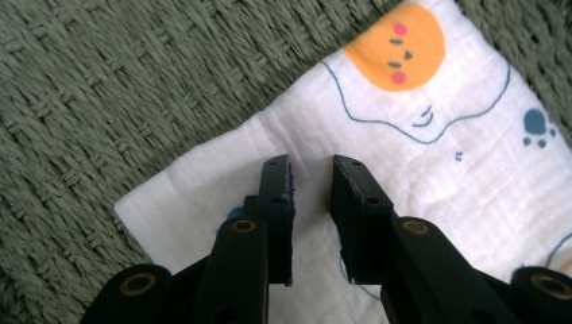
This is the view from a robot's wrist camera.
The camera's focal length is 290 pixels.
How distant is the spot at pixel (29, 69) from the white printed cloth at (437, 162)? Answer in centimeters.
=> 15.0 cm.
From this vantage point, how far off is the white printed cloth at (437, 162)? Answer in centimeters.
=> 9.4 cm.
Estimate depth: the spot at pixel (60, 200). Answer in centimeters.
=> 11.0 cm.
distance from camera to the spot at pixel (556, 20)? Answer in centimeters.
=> 12.8 cm.
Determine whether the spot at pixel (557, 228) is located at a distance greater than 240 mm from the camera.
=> No.
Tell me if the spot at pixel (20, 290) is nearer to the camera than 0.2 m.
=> Yes.
